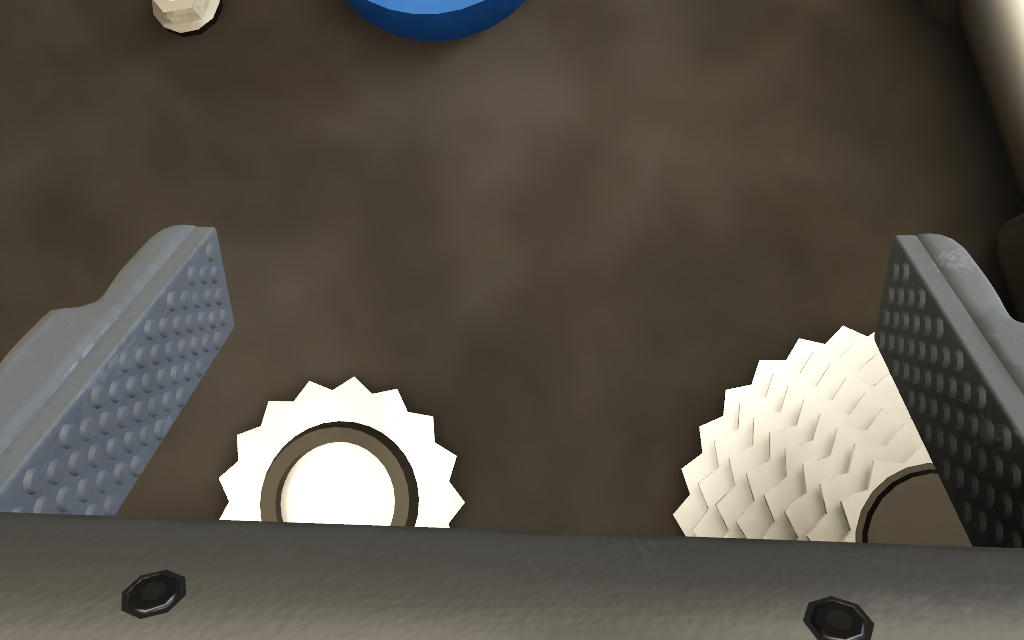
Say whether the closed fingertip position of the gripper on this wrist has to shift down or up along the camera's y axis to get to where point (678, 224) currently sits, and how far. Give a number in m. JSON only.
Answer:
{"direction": "up", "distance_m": 0.022}

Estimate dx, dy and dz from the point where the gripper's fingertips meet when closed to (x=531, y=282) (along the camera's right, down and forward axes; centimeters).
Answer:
(0.0, -0.5, 12.1)

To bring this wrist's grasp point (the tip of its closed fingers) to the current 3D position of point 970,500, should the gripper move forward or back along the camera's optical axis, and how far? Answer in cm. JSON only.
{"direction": "back", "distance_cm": 4.2}

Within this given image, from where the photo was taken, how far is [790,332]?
0.278m

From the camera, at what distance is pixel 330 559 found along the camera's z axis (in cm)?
7.5

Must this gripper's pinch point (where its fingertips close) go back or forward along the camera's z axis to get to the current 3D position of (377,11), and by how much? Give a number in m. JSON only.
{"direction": "forward", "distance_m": 0.124}

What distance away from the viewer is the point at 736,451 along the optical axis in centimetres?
26.7

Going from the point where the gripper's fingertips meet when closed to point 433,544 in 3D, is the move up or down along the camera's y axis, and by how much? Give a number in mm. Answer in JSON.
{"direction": "down", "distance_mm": 24}

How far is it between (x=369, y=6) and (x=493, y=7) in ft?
0.121

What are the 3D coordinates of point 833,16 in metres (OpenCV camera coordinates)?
(0.097, -0.092, 0.292)

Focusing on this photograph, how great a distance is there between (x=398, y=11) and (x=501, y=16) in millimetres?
33

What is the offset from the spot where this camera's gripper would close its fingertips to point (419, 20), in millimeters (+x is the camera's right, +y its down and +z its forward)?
(-33, -82, 121)

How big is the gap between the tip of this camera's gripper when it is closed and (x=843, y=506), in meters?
0.115

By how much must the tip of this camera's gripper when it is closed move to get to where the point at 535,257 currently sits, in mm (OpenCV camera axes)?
(1, -12, 122)

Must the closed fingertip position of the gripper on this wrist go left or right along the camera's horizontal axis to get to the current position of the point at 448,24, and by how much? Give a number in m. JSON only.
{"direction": "left", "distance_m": 0.025}

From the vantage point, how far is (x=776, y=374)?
0.269 m

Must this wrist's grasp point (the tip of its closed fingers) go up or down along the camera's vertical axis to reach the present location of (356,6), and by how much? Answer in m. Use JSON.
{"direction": "up", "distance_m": 0.090}

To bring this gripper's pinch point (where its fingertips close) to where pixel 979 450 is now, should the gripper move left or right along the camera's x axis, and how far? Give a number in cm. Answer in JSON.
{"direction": "right", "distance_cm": 5.2}

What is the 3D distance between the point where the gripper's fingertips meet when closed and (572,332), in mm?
119

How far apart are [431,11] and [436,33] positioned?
1.3cm
